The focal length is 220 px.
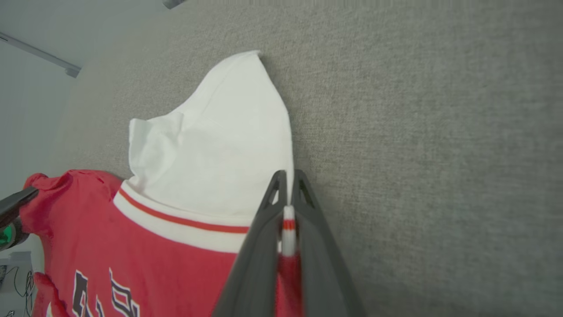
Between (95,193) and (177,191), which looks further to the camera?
(95,193)

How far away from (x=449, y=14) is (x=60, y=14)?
1115 millimetres

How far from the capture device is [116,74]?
0.844 feet

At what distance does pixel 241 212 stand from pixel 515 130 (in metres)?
0.11

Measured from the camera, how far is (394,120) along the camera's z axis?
0.292 feet

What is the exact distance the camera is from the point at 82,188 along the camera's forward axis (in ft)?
0.70

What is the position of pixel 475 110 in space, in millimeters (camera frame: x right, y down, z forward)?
(70, -17, 76)

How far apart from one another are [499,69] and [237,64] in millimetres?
126

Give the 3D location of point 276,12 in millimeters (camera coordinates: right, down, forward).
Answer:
(-4, -95, 140)

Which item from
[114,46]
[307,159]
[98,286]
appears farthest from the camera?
[114,46]

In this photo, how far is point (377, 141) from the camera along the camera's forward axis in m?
0.09

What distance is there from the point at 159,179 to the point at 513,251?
17.3 centimetres

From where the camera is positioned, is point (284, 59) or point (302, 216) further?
point (284, 59)

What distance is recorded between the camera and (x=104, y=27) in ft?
2.43

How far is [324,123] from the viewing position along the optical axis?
10.4cm

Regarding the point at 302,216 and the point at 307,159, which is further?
the point at 307,159

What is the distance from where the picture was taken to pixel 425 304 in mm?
72

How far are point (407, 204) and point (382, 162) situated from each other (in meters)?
0.02

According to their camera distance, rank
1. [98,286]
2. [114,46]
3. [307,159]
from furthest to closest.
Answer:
[114,46], [98,286], [307,159]

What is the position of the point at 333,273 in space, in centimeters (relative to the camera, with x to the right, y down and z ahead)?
(1.4, 3.1, 5.7)

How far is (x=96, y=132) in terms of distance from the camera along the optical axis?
25.1cm

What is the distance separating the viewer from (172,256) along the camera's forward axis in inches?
4.92

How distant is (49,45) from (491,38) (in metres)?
1.45
